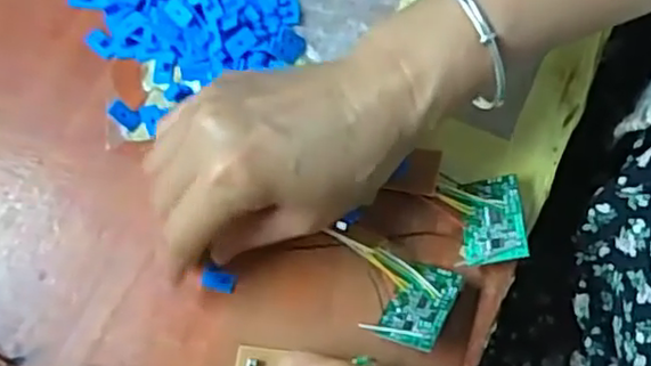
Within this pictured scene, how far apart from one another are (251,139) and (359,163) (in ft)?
0.145

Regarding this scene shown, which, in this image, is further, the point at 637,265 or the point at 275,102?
the point at 637,265

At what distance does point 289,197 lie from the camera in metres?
0.300

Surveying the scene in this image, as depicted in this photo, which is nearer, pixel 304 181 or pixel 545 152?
pixel 304 181

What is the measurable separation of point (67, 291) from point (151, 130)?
9.1cm

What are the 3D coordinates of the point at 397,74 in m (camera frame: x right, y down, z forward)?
(0.030, -0.044, 0.306)

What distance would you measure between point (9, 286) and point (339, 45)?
0.207 metres

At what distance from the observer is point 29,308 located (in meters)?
0.375

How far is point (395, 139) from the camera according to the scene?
30.6cm

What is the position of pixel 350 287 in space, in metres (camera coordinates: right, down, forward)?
(0.013, 0.052, 0.363)

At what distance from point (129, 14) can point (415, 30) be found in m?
0.170

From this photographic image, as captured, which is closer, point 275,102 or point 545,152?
point 275,102

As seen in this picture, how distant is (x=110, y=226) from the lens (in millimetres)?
385

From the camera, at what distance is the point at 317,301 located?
363mm

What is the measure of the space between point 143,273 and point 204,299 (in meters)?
0.034

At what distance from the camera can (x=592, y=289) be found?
0.408 m

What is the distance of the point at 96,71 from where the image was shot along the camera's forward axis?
1.349ft

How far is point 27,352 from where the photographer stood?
0.368m

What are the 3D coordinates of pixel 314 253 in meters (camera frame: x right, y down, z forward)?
(-0.005, 0.036, 0.370)

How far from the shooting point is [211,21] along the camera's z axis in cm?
39.4

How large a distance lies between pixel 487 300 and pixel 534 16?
0.137 metres
